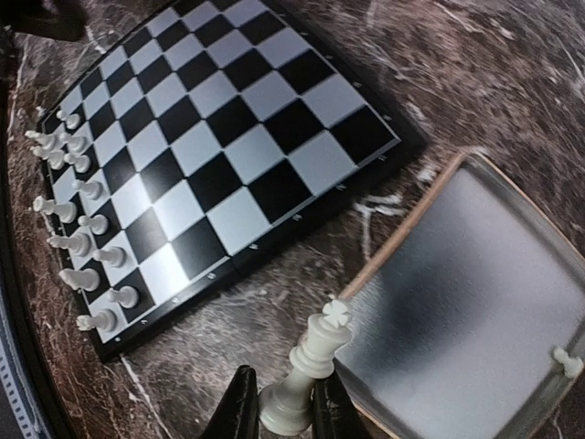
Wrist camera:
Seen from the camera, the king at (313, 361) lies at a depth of 8.2 centimeters.
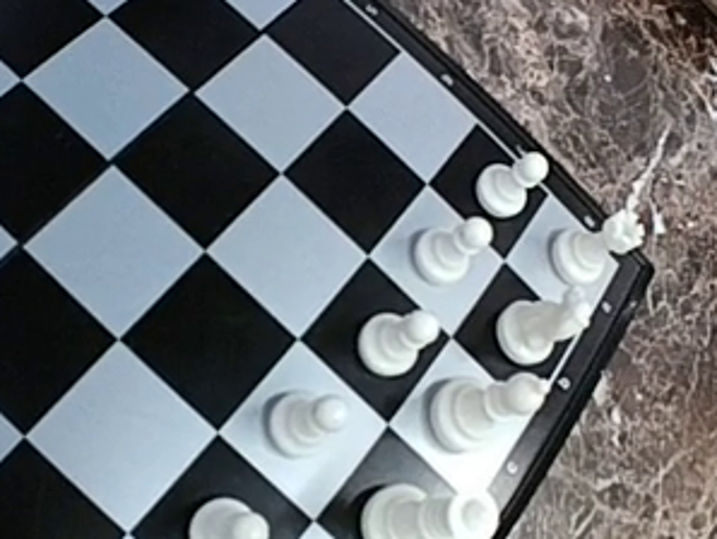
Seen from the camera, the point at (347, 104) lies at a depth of 23.3 centimeters.
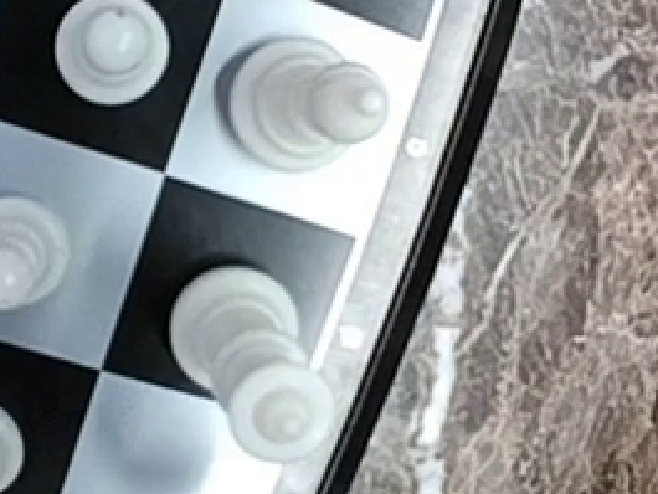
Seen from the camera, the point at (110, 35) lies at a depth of 10.8 centimeters.
